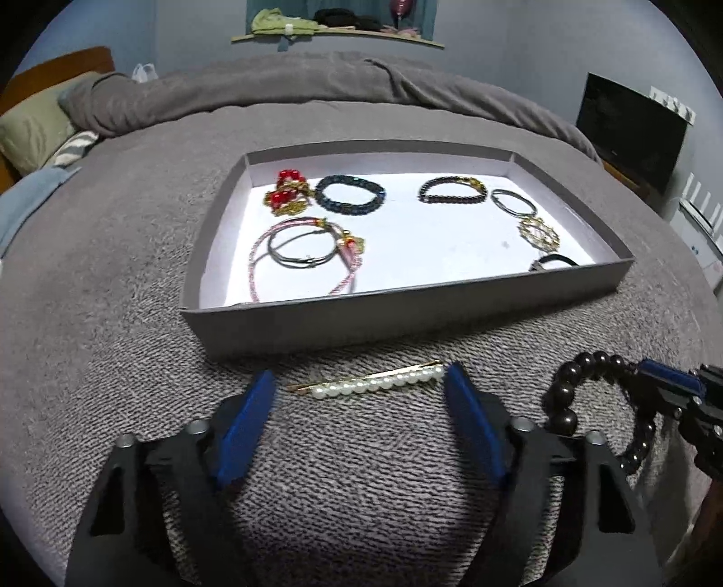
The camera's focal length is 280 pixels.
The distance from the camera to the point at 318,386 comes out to 10.8 cm.
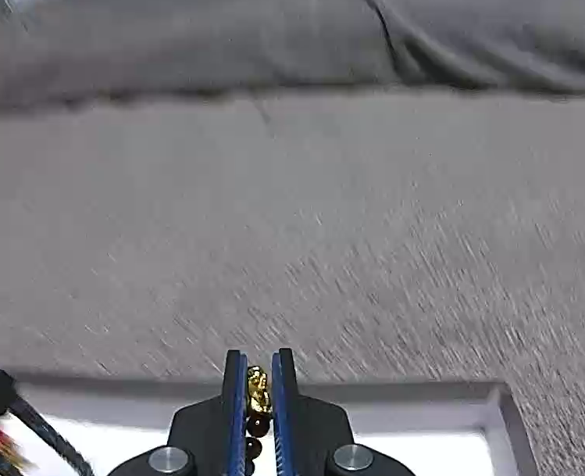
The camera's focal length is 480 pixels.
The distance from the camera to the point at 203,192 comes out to 40.4 cm.
